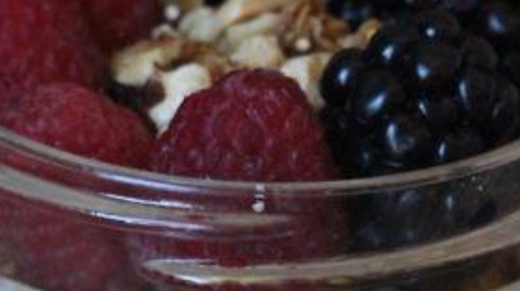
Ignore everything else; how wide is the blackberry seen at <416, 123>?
~1.8 centimetres.
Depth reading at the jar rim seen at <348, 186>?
~24.2 centimetres.
